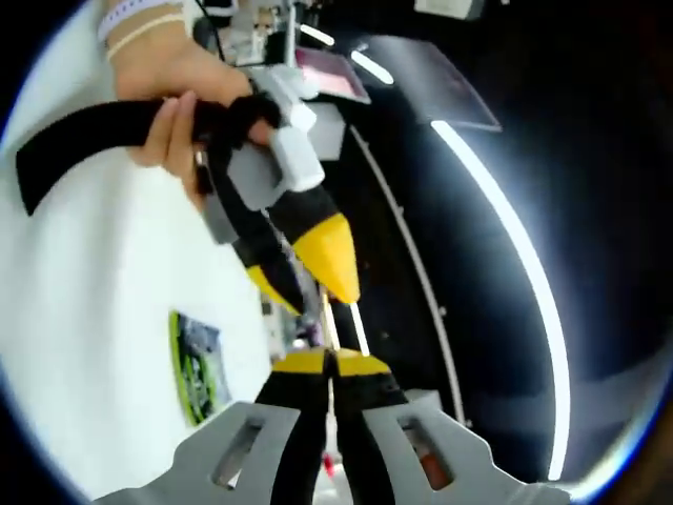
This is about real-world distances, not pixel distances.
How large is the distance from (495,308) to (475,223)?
93.7 cm

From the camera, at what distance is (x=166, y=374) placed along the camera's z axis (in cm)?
13.2

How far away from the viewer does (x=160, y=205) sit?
0.574 ft

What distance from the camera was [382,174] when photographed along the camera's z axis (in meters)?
3.415

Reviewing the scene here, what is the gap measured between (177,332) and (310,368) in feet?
0.569

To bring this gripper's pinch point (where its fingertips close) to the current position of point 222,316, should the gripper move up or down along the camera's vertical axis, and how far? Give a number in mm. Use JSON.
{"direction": "down", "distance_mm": 61}

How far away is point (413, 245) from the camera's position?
111.74 inches

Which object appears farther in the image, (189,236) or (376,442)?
(189,236)

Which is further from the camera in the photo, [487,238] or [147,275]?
[487,238]

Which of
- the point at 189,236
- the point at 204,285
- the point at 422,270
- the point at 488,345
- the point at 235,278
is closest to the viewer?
the point at 189,236

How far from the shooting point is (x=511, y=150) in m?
1.421

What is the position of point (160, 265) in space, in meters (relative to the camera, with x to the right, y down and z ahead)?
(-0.168, 0.013, 0.169)

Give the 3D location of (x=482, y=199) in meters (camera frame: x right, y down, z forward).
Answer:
(1.568, -0.562, 1.942)

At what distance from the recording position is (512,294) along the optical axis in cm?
162.0

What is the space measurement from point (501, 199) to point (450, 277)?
1251 mm

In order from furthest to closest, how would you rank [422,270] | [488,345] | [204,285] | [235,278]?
[422,270] → [488,345] → [235,278] → [204,285]

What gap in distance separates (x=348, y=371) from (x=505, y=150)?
236.5cm

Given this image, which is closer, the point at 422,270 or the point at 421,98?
the point at 421,98

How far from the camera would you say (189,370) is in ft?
0.566

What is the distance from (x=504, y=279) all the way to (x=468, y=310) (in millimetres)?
602

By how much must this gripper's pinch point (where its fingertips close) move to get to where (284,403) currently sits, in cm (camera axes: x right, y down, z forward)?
(-2.8, -0.5, -6.7)

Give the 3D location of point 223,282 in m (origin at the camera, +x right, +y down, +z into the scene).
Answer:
(-0.225, 0.061, 0.414)

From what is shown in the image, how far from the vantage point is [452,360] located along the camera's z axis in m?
2.238

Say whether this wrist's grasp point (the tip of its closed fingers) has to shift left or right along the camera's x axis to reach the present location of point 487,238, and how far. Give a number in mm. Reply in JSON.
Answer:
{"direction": "right", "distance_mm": 1582}

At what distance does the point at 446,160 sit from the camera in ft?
7.666

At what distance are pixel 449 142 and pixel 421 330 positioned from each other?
2453mm

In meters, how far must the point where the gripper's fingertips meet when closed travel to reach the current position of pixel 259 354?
0.680
